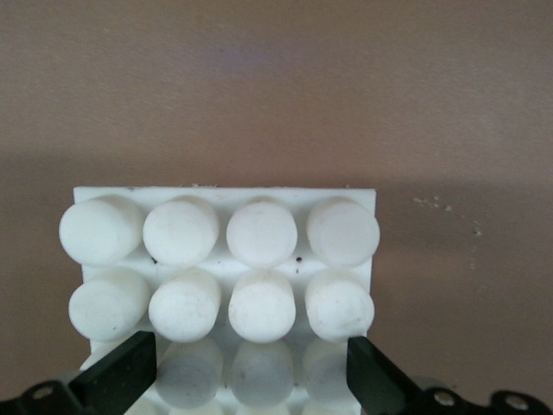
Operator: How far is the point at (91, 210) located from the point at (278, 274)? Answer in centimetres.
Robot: 7.5 cm.
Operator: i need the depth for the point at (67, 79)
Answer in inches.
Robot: 5.3 in.
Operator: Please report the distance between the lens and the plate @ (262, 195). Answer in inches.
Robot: 5.3 in.
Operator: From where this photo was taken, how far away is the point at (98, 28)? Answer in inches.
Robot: 5.2 in.
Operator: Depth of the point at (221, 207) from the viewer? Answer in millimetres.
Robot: 137 mm.
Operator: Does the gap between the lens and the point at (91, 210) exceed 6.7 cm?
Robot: Yes.
